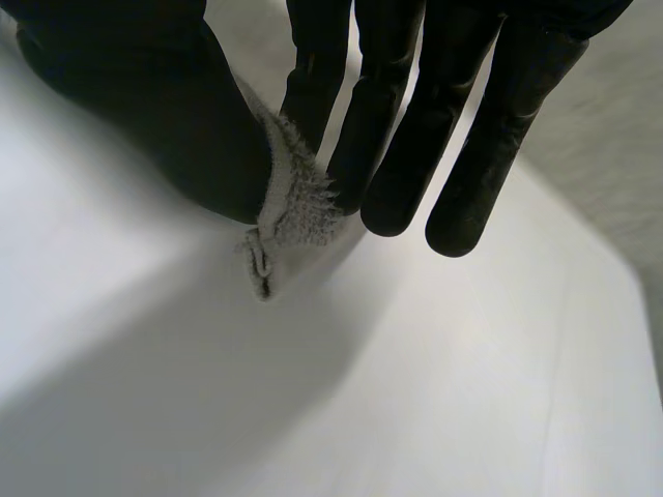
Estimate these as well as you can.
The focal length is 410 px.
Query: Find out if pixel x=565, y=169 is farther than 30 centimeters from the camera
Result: Yes.
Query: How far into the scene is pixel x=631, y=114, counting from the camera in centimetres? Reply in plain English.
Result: The camera is separated from pixel x=631, y=114 by 52.8 centimeters.
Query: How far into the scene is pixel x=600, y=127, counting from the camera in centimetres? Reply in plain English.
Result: Looking through the camera, pixel x=600, y=127 is about 55.1 centimeters away.
